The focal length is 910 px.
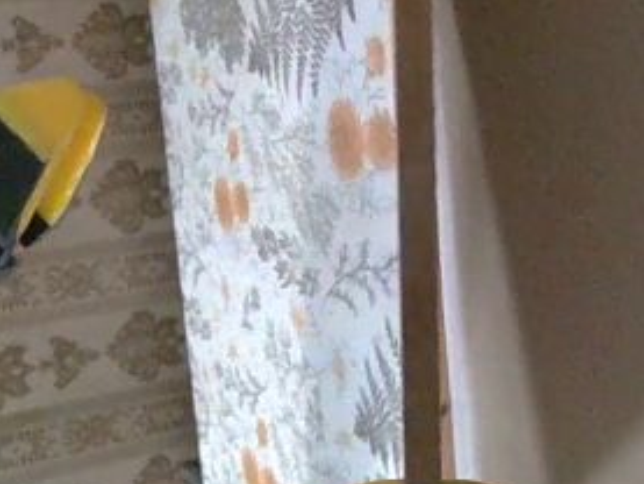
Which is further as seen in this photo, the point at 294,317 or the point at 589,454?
the point at 294,317

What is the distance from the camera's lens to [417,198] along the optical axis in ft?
0.201

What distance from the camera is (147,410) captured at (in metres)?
0.884

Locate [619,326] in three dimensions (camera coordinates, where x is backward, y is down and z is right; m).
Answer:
(-0.292, 0.028, 0.098)

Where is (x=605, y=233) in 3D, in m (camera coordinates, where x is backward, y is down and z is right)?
(-0.290, -0.003, 0.093)

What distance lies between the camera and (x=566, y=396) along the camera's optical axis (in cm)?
32.3

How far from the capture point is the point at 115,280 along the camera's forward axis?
0.857m

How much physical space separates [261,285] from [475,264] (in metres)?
0.266

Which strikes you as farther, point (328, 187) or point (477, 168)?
point (328, 187)

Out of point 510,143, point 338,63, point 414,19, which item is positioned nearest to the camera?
point 414,19

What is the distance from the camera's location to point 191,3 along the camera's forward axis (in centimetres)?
65.6

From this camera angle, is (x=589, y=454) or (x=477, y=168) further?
(x=477, y=168)

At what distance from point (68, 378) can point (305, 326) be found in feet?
1.251

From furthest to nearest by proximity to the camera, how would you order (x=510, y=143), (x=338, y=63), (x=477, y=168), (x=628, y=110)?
(x=338, y=63), (x=477, y=168), (x=510, y=143), (x=628, y=110)

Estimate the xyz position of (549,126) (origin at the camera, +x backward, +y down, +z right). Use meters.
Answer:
(-0.307, -0.040, 0.079)

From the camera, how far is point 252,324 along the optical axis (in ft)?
2.095

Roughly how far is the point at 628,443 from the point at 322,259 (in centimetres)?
24.2

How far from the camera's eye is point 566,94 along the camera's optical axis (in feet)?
0.972

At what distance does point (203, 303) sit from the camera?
74.4 centimetres

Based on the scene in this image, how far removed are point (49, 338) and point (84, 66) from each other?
0.800 ft

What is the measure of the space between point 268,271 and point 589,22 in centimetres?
34.5

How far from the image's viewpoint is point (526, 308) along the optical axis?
0.338 meters

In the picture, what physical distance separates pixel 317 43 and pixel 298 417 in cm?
24.0
